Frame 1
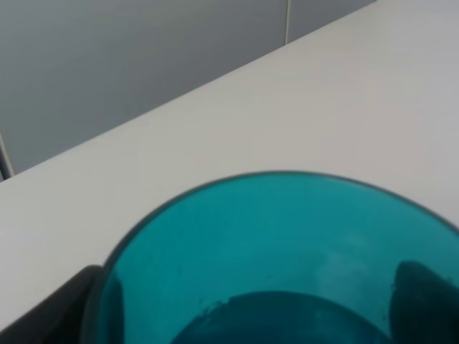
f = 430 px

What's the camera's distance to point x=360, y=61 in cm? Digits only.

41.0

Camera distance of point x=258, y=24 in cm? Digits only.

53.2

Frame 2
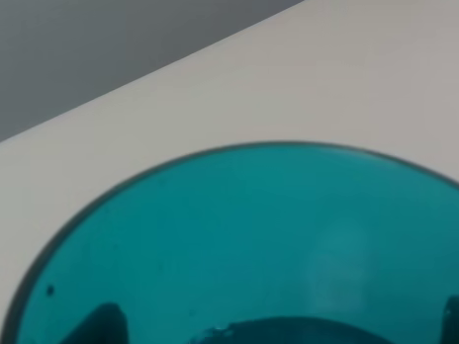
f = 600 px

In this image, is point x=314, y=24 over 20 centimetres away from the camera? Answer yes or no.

Yes

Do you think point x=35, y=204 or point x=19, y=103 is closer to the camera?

point x=35, y=204

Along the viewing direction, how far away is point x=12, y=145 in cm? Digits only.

27.3

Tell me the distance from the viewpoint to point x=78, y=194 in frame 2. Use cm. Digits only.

24.4

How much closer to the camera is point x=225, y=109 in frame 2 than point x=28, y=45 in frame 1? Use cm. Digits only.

5.1

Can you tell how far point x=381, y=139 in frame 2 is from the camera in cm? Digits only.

27.9

